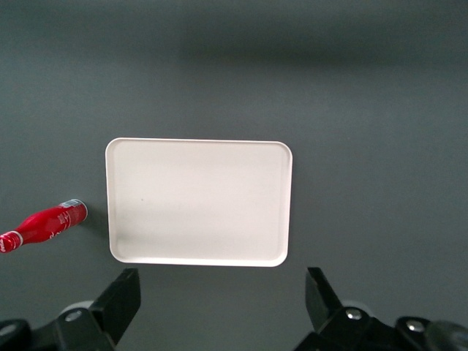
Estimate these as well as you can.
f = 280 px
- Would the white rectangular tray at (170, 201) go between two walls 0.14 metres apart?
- no
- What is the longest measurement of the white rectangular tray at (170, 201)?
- approximately 0.39 metres
